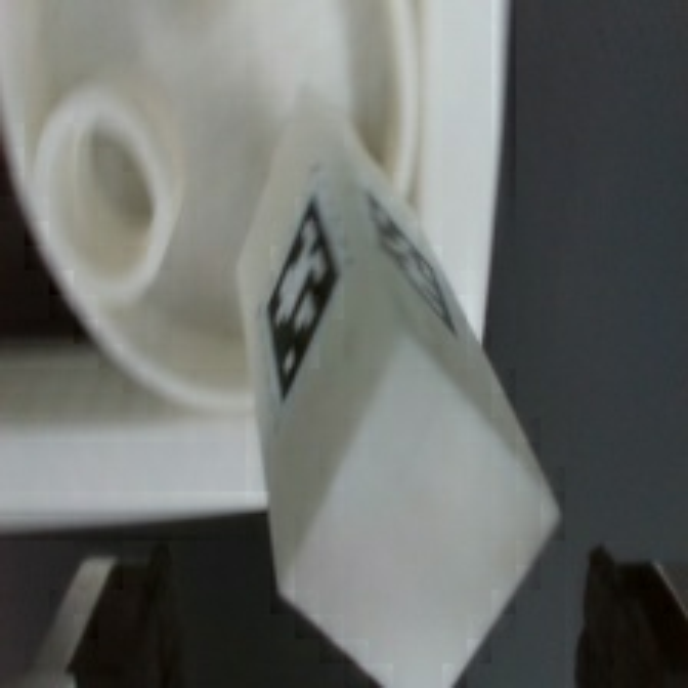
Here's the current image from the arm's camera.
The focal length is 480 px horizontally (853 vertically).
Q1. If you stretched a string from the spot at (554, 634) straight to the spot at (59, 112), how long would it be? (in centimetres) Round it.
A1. About 23 centimetres

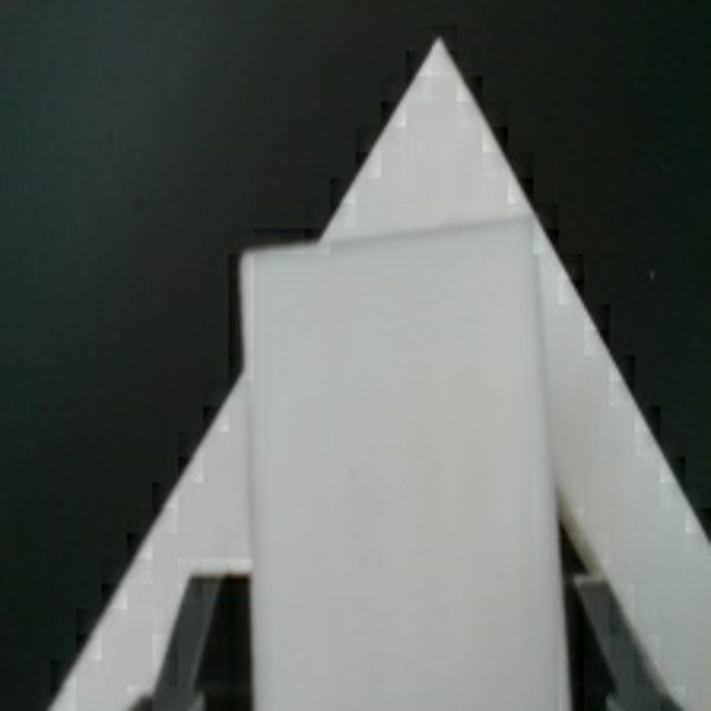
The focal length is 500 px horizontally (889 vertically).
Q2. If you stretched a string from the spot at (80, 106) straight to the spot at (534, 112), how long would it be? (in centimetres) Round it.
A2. About 13 centimetres

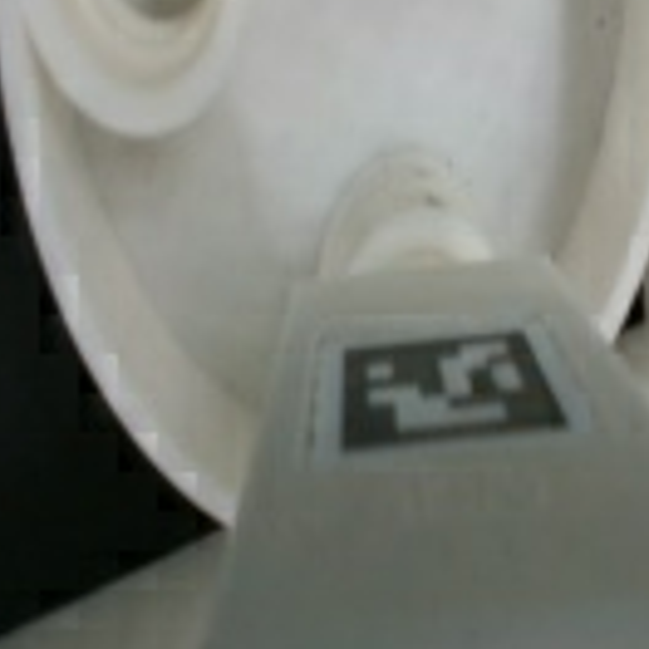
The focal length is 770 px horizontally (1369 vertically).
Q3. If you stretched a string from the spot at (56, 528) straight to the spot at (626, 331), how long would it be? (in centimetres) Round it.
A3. About 12 centimetres

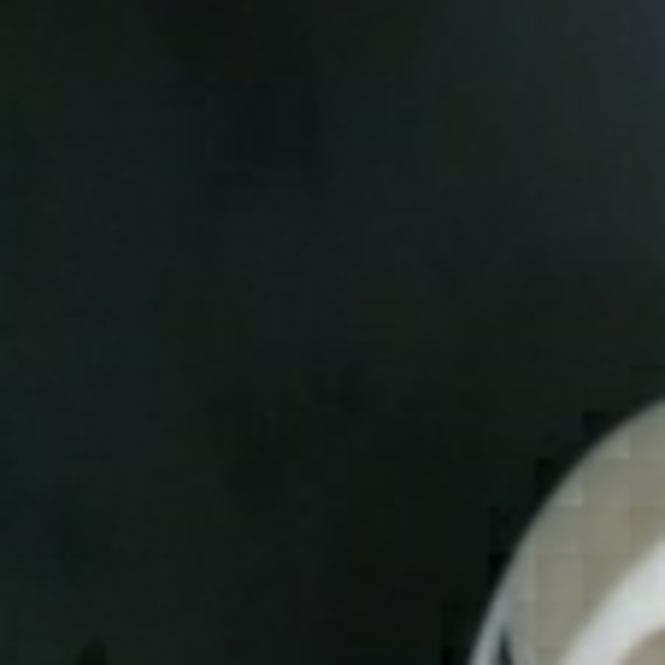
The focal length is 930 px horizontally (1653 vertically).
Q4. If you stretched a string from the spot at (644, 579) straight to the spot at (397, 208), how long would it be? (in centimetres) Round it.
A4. About 5 centimetres

